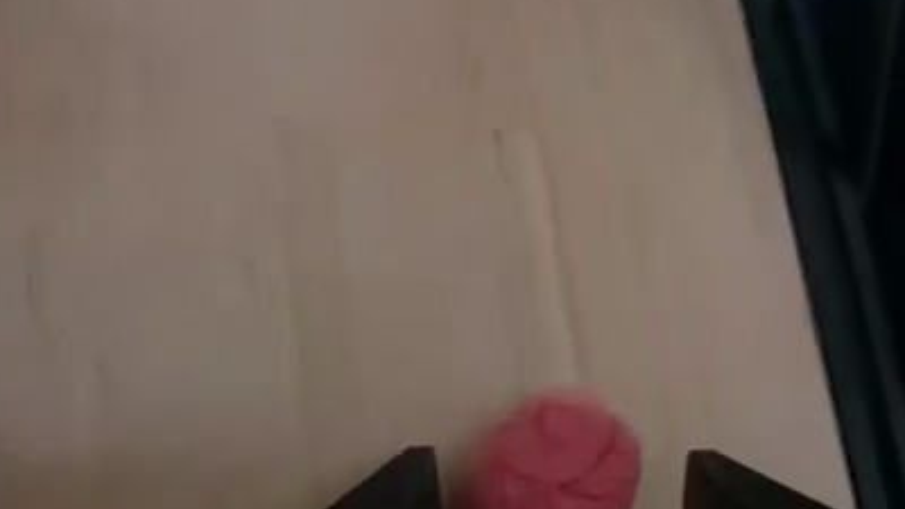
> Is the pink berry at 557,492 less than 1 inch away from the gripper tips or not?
Yes
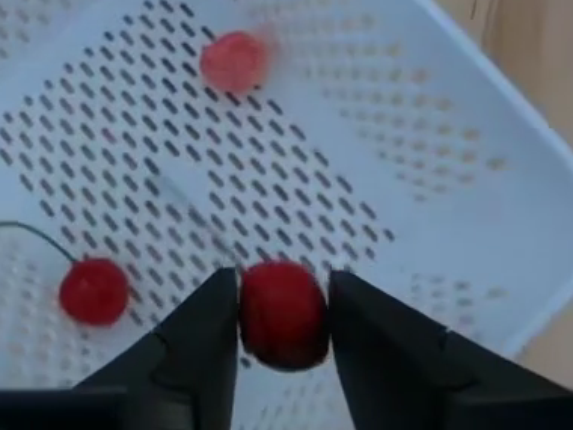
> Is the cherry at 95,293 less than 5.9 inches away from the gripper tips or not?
Yes
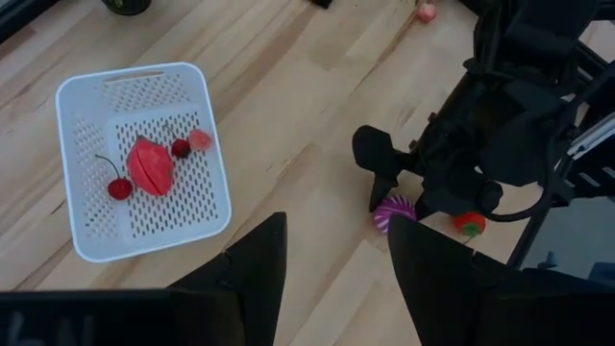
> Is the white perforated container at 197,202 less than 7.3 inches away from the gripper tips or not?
No
